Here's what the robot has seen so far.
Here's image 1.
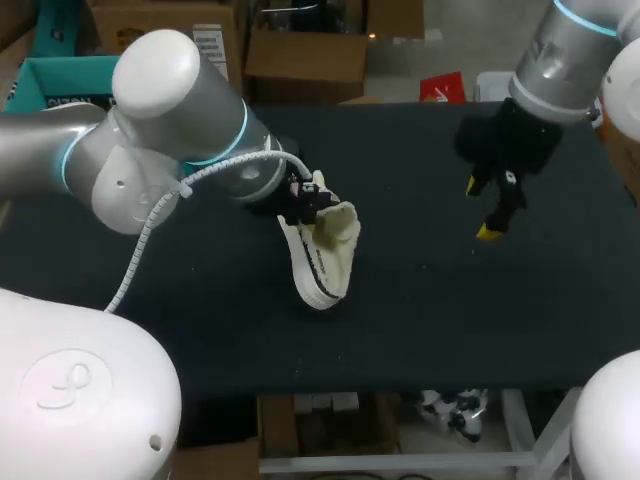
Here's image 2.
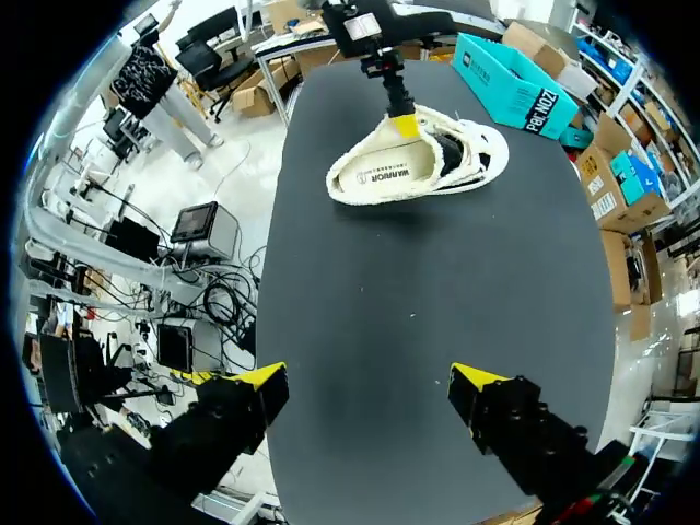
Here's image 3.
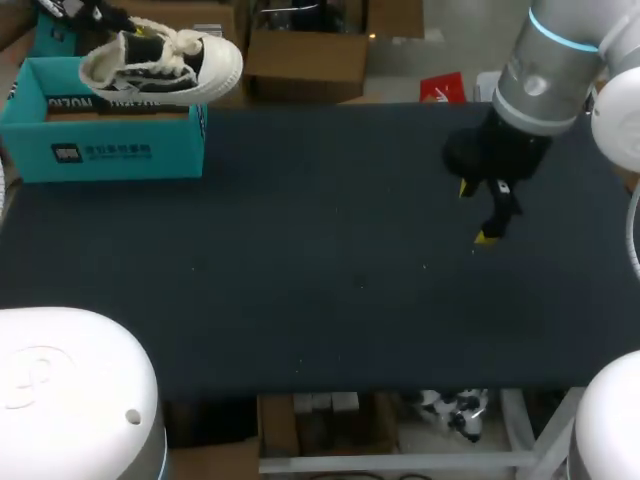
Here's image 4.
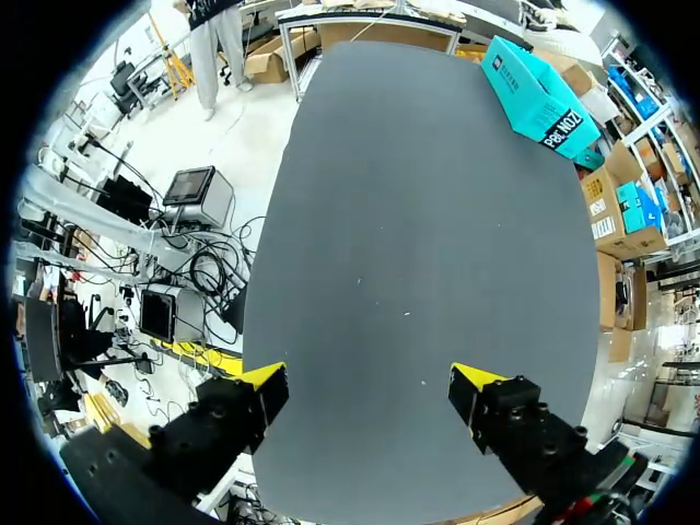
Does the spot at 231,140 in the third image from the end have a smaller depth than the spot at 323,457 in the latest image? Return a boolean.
False

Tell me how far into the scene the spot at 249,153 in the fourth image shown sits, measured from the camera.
Approx. 1.106 meters

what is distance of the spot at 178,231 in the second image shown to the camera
Approx. 0.822 meters

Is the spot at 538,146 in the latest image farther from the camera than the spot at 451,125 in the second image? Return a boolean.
True

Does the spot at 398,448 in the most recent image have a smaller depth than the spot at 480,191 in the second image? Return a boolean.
True

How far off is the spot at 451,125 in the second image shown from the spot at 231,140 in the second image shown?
Approx. 1.992 meters

